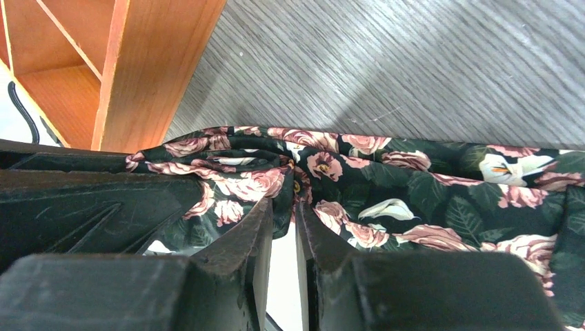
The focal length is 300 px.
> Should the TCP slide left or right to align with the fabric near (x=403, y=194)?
Right
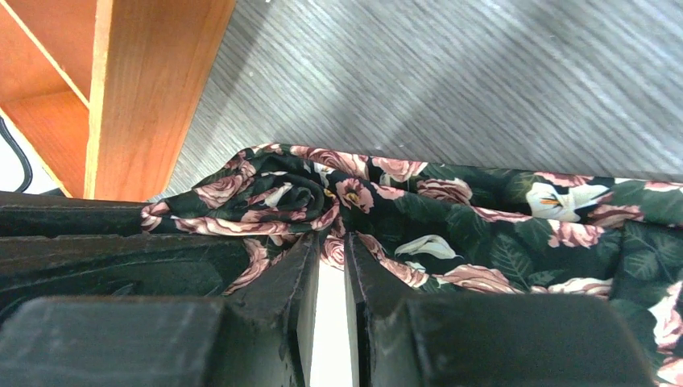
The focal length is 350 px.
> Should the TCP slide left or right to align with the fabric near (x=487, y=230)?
Right
